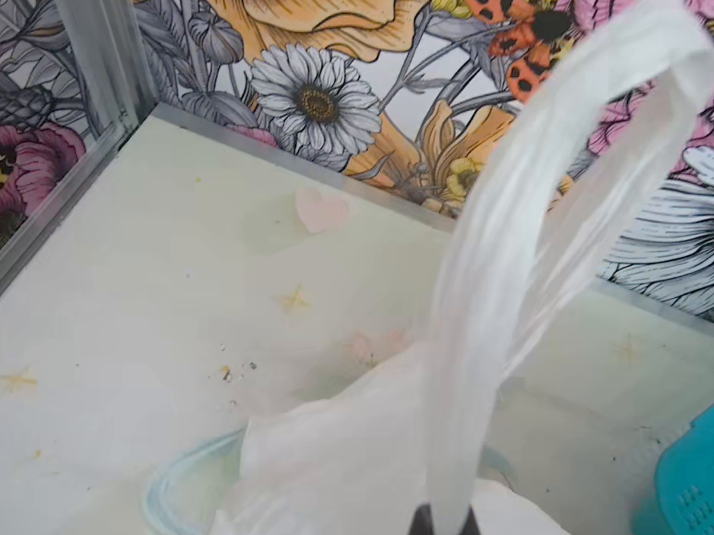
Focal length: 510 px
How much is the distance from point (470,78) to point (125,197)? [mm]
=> Around 318 mm
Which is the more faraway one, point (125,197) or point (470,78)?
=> Point (125,197)
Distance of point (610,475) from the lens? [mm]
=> Around 419 mm
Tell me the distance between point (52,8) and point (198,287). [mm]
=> Around 239 mm
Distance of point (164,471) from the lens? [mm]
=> Around 398 mm
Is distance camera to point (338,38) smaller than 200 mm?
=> No
